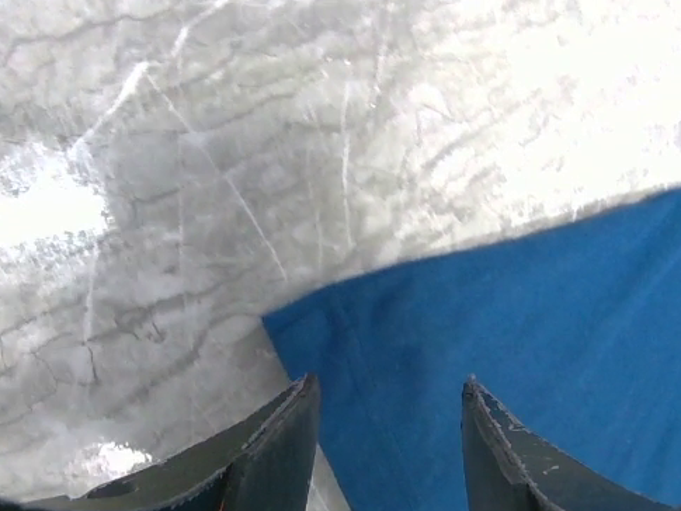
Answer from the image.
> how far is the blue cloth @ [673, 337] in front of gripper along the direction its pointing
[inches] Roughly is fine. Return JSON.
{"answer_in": 3}
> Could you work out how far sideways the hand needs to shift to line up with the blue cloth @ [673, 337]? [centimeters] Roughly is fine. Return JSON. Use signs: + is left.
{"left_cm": -12}
